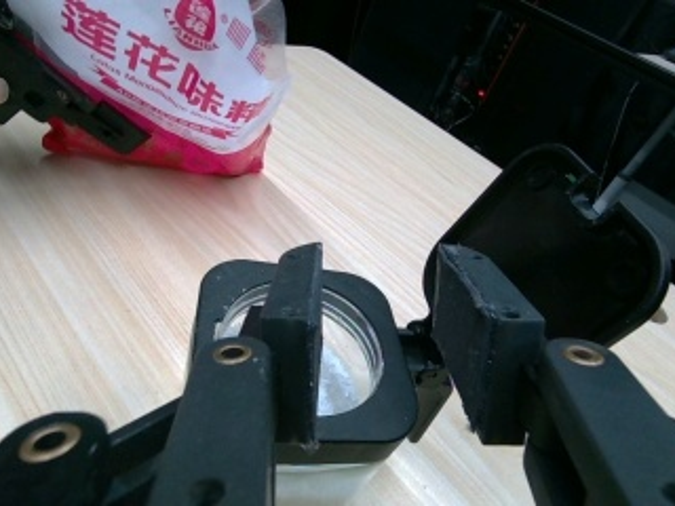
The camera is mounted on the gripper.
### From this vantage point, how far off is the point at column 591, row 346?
2.8 in

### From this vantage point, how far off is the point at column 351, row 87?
24.0 in

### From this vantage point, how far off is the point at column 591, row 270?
4.9 in

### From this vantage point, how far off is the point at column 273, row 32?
10.1 in

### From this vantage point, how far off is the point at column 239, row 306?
6.5 in

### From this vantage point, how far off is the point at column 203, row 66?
10.0 in

